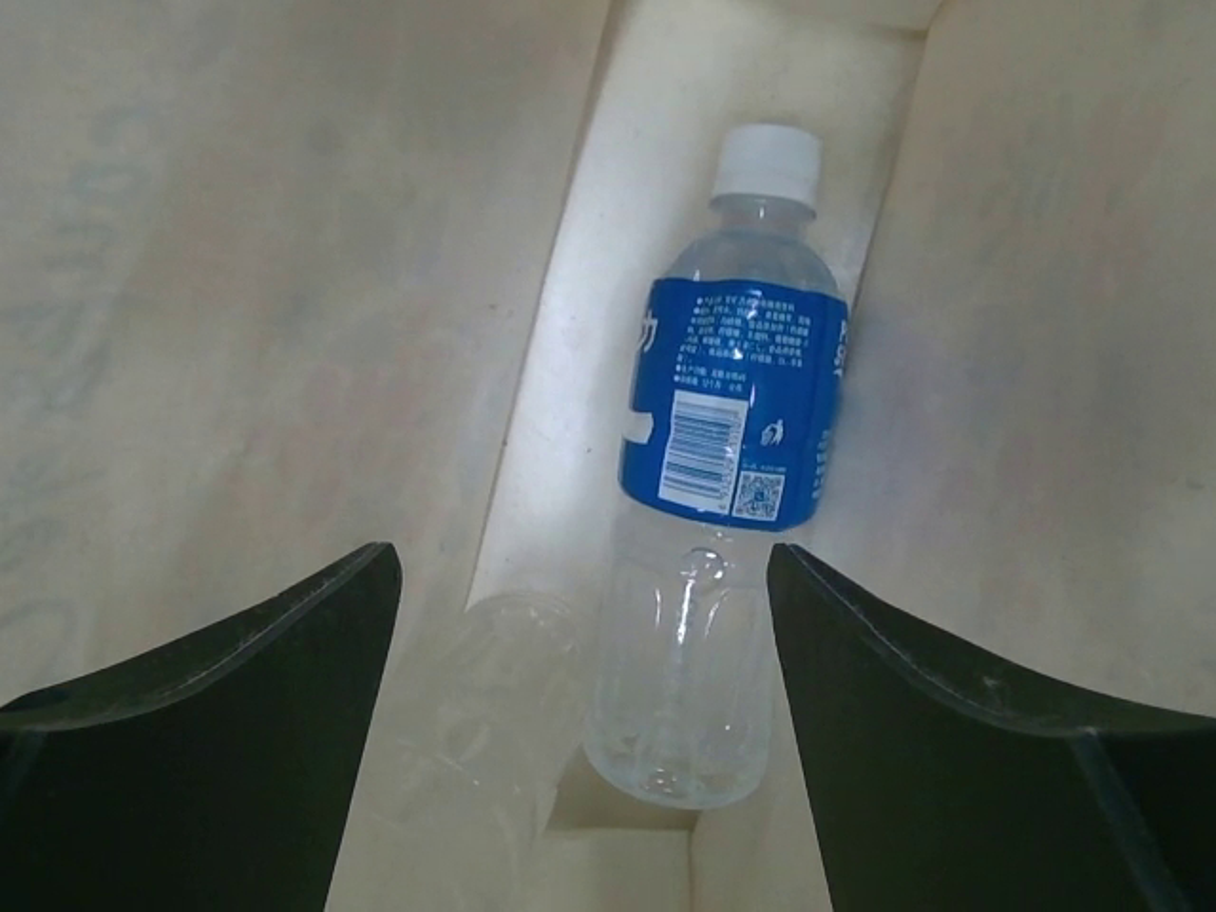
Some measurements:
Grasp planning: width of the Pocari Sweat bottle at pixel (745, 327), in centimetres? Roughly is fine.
About 6 cm
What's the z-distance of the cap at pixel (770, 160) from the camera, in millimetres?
About 213 mm
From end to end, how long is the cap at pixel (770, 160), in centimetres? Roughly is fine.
About 3 cm
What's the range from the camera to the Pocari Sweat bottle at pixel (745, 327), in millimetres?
About 207 mm
